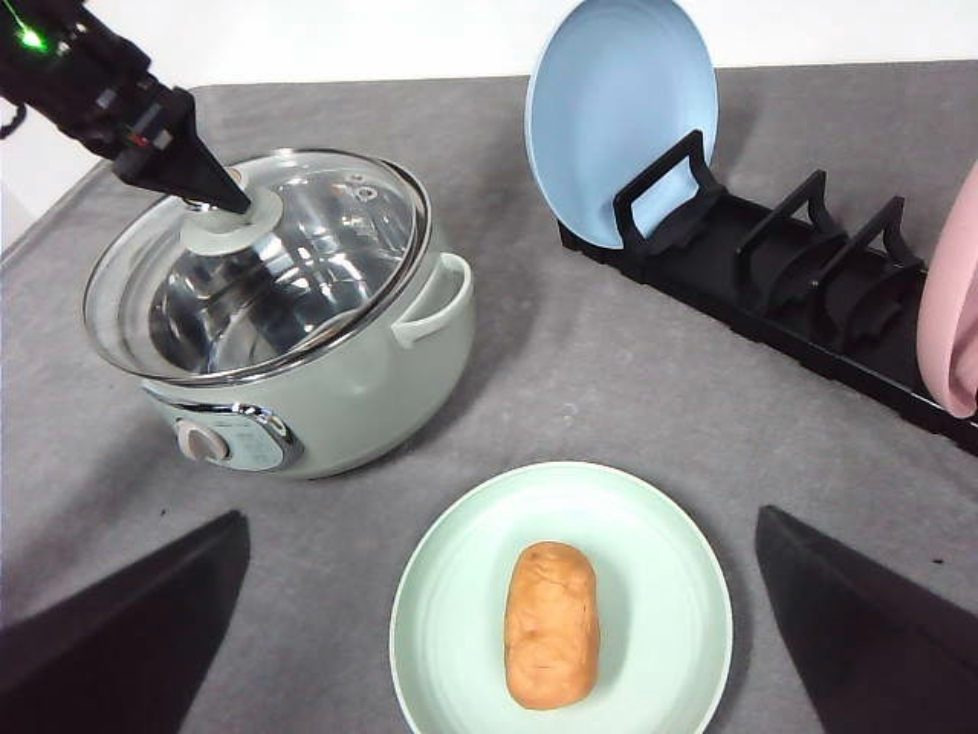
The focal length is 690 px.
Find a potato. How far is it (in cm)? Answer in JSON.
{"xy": [553, 626], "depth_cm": 37.1}
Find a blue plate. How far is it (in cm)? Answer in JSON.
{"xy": [625, 113], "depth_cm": 58.2}
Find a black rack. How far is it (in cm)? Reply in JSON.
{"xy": [763, 274], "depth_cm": 54.2}
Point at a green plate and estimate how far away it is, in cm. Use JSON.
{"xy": [459, 613], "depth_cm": 43.4}
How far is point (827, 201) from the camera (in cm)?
60.0
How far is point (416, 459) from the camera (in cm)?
52.6
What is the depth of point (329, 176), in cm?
55.2
